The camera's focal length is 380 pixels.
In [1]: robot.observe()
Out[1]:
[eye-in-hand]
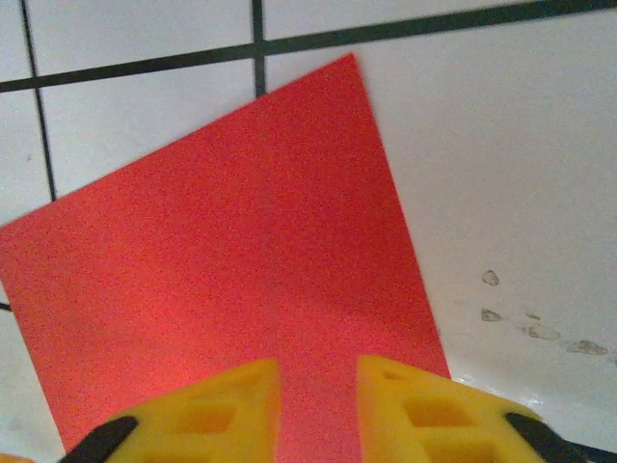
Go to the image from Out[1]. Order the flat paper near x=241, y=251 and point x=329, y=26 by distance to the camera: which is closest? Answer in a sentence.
Between the flat paper near x=241, y=251 and point x=329, y=26, the one closer to the camera is point x=329, y=26.
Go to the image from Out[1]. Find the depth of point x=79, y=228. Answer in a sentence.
Looking through the camera, point x=79, y=228 is about 0.152 m away.
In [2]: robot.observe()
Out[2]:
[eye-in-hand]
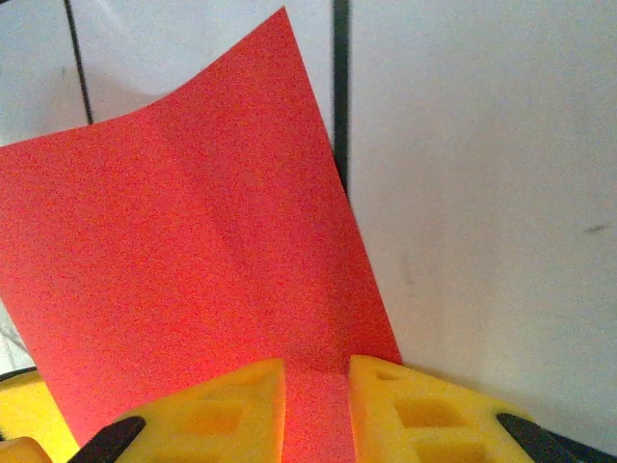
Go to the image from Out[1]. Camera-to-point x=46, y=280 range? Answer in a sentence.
From where the picture was taken, point x=46, y=280 is about 0.168 m away.
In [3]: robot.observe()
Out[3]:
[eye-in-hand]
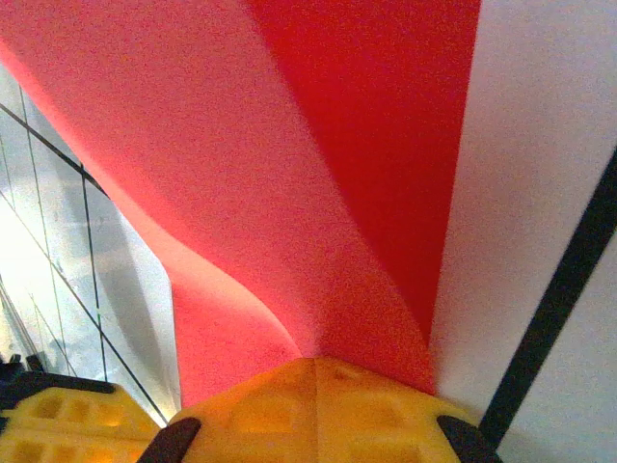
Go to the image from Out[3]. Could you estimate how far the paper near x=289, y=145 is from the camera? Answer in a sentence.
The paper near x=289, y=145 has a depth from the camera of 0.078 m.
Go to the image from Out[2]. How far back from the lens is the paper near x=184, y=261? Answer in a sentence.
The camera's distance to the paper near x=184, y=261 comes out to 0.118 m.
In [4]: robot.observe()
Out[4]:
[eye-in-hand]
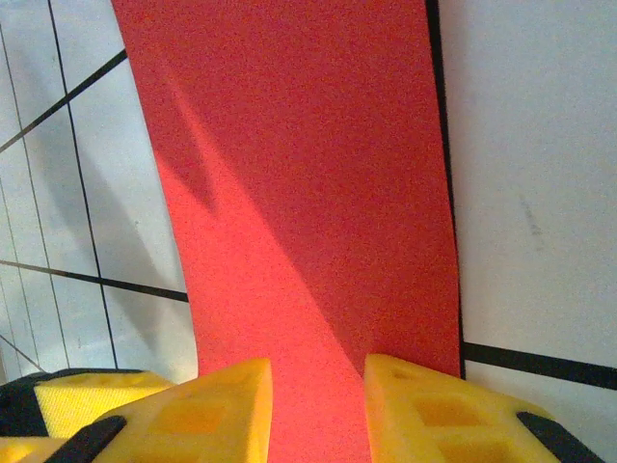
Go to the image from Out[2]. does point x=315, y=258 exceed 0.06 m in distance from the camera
yes
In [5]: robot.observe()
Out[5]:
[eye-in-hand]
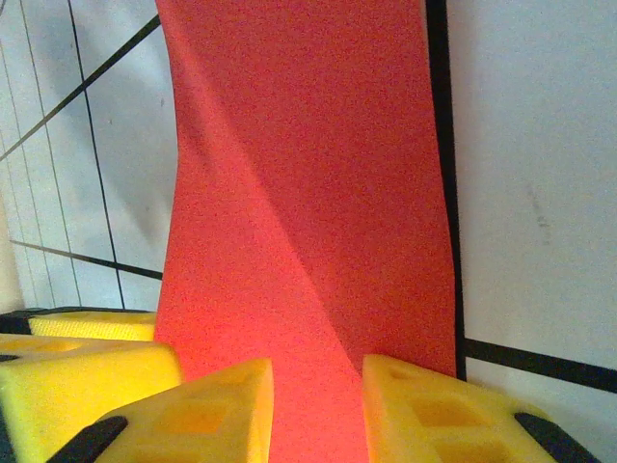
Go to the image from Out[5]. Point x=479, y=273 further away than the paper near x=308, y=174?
no
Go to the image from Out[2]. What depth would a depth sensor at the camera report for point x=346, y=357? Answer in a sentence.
In camera coordinates, point x=346, y=357 has a depth of 0.094 m.
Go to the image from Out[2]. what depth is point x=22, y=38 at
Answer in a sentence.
Measured from the camera, point x=22, y=38 is 0.142 m away.
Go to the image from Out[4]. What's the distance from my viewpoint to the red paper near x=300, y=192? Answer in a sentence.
The red paper near x=300, y=192 appears at a camera distance of 0.100 m.
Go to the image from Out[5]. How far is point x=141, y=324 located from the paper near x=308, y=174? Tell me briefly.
Straight-line distance, point x=141, y=324 to the paper near x=308, y=174: 0.082 m.
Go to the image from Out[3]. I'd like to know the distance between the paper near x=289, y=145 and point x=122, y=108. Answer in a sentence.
The 3D distance between the paper near x=289, y=145 and point x=122, y=108 comes to 0.071 m.
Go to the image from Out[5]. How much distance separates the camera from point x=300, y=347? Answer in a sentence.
Judging by eye, point x=300, y=347 is 0.108 m from the camera.
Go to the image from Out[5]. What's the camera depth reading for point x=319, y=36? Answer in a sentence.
From the lens, point x=319, y=36 is about 0.084 m away.
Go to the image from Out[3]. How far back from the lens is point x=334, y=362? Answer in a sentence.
Looking through the camera, point x=334, y=362 is about 0.084 m away.
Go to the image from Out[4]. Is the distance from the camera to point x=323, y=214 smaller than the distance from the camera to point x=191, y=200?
yes
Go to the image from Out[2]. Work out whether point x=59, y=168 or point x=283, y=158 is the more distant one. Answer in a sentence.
Comparing point x=283, y=158 and point x=59, y=168, the more distant object is point x=59, y=168.
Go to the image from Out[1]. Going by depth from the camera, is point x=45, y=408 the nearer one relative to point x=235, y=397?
no
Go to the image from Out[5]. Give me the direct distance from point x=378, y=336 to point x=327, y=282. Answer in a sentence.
A string stretched from point x=378, y=336 to point x=327, y=282 would measure 0.019 m.
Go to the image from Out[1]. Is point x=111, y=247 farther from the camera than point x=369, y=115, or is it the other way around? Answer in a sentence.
In terms of distance to the camera, between point x=111, y=247 and point x=369, y=115 the larger belongs to point x=111, y=247.
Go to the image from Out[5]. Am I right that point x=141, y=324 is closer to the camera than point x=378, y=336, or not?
no
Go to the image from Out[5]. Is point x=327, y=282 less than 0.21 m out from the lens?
yes
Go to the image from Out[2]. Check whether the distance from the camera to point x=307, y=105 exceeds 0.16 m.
no
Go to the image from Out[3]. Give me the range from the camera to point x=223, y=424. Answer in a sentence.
Relative to the camera, point x=223, y=424 sits at a depth of 0.062 m.
